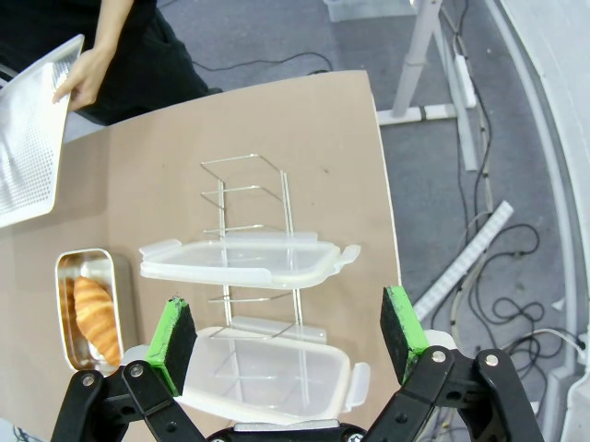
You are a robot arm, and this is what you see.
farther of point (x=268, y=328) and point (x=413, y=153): point (x=413, y=153)
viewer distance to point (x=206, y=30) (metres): 1.74
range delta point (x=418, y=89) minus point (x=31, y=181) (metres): 1.08
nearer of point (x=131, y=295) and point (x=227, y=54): point (x=131, y=295)
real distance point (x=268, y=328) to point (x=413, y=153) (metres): 1.23
